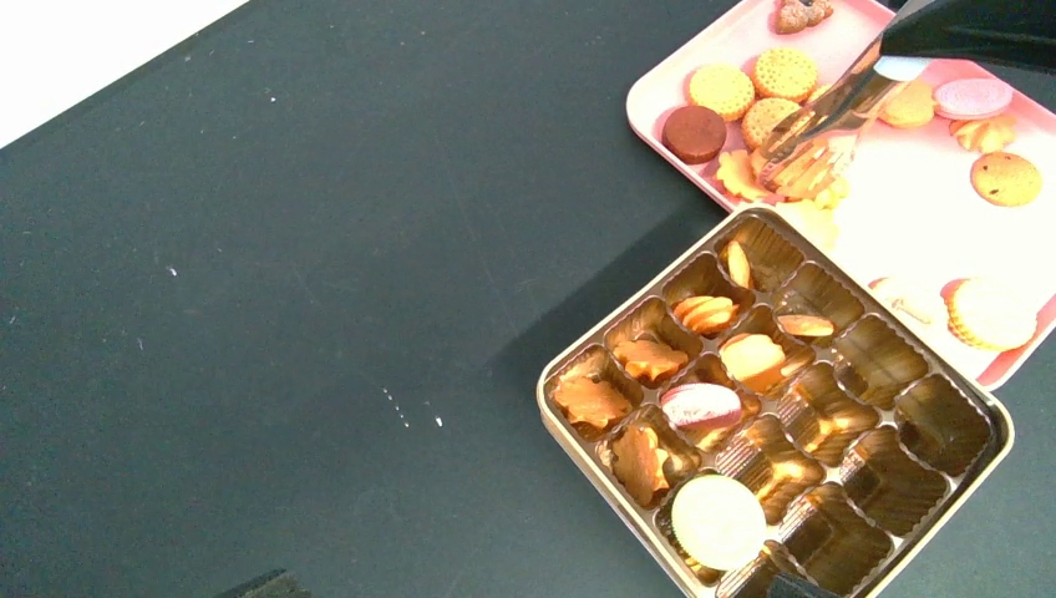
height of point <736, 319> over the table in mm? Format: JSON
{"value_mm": 45}
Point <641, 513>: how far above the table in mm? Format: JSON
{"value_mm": 57}
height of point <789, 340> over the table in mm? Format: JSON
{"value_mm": 45}
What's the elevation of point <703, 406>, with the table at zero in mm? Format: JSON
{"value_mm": 43}
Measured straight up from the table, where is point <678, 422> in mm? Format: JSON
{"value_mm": 40}
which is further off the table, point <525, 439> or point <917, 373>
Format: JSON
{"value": "point <917, 373>"}
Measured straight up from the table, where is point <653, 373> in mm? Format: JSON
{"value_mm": 41}
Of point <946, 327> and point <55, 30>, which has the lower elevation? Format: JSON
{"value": "point <946, 327>"}
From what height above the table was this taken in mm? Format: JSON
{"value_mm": 340}
